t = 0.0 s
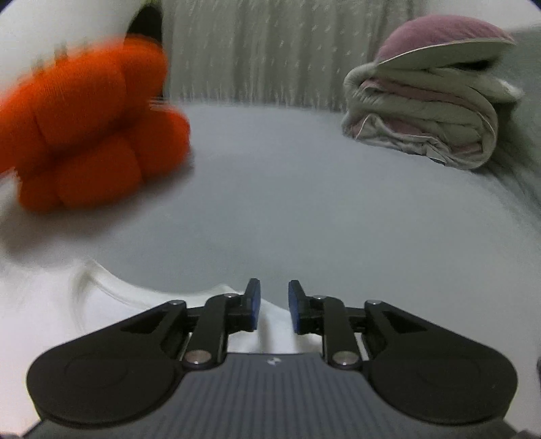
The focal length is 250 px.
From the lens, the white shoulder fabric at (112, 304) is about 16.5 centimetres away.
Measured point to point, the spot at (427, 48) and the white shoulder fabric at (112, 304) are 76.0 centimetres apart.
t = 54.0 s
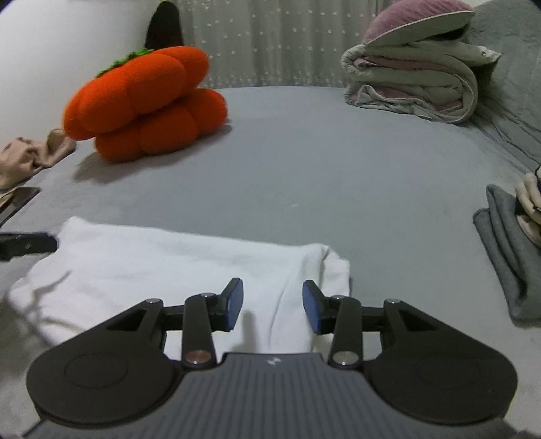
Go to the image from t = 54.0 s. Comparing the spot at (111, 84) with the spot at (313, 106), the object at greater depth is the spot at (313, 106).
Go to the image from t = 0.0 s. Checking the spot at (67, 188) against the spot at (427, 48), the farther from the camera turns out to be the spot at (427, 48).
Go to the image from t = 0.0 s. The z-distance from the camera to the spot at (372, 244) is 25.9 centimetres.
